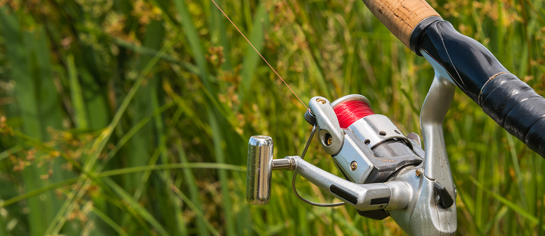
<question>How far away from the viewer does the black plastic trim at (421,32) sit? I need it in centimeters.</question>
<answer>About 45.8 centimeters.</answer>
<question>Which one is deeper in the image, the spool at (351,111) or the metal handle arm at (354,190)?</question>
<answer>The spool is more distant.</answer>
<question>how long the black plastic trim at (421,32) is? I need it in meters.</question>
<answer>Around 0.027 meters long.</answer>
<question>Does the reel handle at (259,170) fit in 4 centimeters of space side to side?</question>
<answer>yes</answer>
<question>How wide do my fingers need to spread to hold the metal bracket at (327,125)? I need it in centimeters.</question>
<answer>I'd say 1.7 centimeters.</answer>
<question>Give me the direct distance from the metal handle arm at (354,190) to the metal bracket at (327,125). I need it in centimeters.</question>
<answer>Best guess: 6.3 centimeters.</answer>
